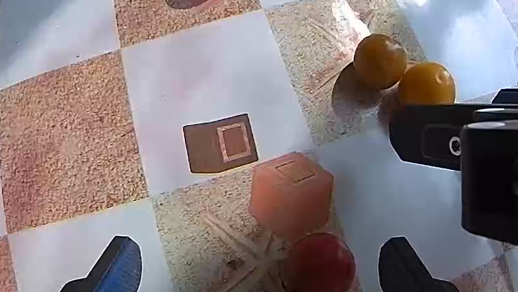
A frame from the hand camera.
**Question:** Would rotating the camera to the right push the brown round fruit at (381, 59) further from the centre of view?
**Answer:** no

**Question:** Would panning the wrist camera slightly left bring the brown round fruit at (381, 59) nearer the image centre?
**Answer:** no

